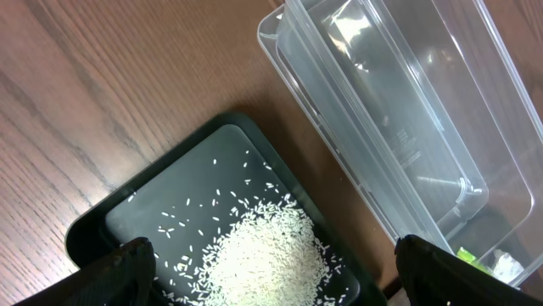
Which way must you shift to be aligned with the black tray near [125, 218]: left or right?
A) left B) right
A)
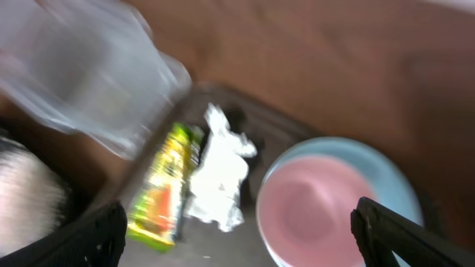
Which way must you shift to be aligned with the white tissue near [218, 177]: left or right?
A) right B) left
B)
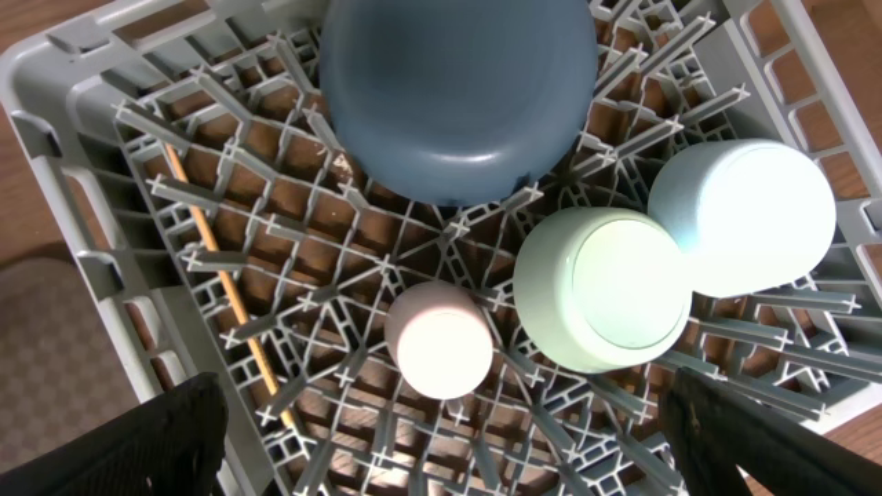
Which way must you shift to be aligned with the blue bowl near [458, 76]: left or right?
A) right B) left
A)
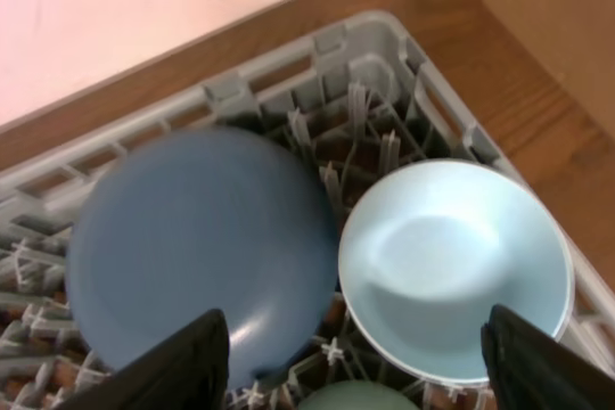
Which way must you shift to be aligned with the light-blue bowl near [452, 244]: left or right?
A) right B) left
A)
